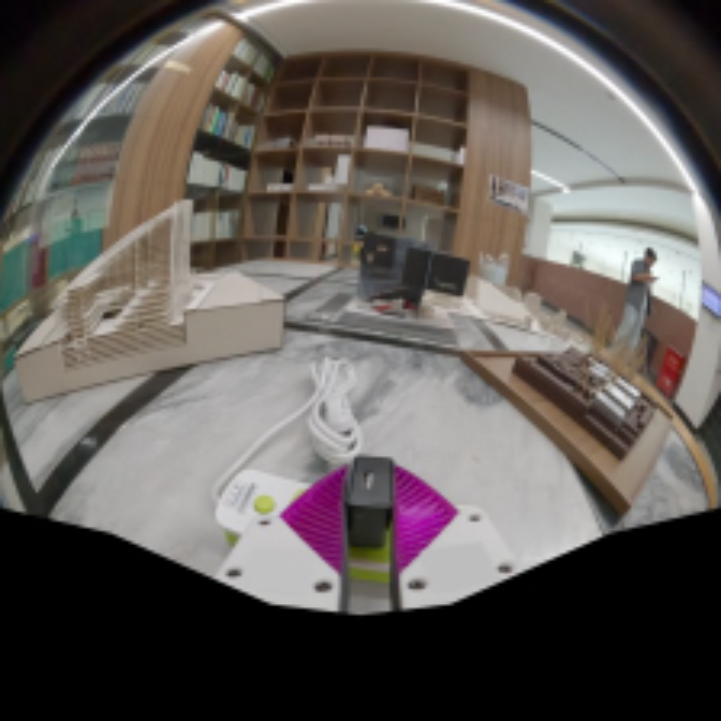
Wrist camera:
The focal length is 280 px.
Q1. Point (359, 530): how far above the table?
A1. Approx. 6.0 centimeters.

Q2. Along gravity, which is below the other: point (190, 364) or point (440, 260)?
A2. Point (190, 364).

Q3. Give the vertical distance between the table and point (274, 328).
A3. Approx. 4.2 centimeters.

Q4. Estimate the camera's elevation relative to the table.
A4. Approx. 20.2 centimeters.

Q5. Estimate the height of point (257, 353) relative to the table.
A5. Approx. 0.0 centimeters.

